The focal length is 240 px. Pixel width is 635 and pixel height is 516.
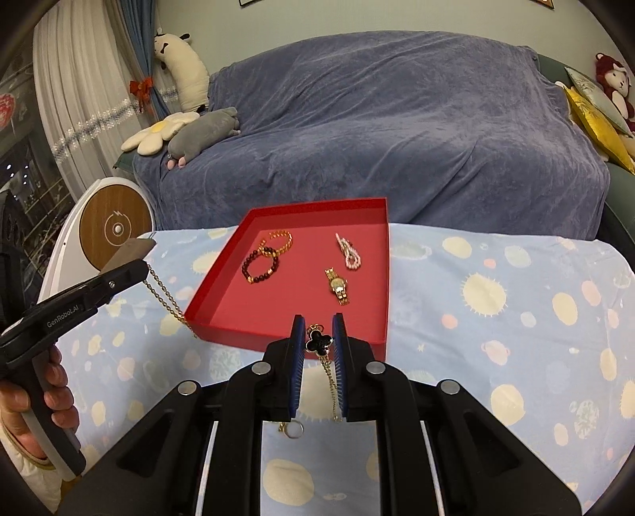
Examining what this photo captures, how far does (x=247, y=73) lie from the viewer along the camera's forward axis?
114.5 centimetres

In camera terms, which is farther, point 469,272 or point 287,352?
point 469,272

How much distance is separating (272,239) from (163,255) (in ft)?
0.90

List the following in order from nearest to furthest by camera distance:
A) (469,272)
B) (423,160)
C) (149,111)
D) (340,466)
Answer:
(340,466)
(469,272)
(423,160)
(149,111)

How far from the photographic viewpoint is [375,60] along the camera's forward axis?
0.85 meters

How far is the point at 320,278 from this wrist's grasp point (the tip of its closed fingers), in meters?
0.20

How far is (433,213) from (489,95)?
711 millimetres

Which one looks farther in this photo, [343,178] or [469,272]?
[343,178]

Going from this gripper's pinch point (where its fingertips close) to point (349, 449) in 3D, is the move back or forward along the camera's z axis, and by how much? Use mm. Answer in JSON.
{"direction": "forward", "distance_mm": 41}

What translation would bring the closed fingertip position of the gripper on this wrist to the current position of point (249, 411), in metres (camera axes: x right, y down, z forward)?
(-0.019, 0.005, -0.075)

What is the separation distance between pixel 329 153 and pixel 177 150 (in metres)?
0.81

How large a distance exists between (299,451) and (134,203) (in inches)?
51.47

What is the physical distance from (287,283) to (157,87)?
1949 mm

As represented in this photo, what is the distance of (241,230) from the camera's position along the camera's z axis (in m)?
0.40

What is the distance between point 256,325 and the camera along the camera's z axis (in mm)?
297

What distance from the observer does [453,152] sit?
62.5 cm

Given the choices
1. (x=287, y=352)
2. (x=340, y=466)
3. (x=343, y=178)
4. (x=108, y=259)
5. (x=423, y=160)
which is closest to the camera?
(x=287, y=352)

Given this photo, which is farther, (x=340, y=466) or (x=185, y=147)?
(x=185, y=147)

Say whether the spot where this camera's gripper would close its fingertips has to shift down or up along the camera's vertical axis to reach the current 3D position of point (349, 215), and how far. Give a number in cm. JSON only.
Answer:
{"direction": "up", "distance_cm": 10.5}

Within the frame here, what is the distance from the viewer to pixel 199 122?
3.353 ft

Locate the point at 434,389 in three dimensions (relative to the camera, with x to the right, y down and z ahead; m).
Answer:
(0.037, 0.042, 0.063)

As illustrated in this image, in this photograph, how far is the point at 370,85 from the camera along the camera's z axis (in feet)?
2.90

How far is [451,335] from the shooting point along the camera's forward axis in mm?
228

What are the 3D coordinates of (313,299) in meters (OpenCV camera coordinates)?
(-0.006, 0.053, 0.309)

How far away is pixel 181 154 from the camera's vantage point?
3.312 feet

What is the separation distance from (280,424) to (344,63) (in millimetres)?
1300

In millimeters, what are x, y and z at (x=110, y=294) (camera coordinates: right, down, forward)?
(-154, 27, 131)
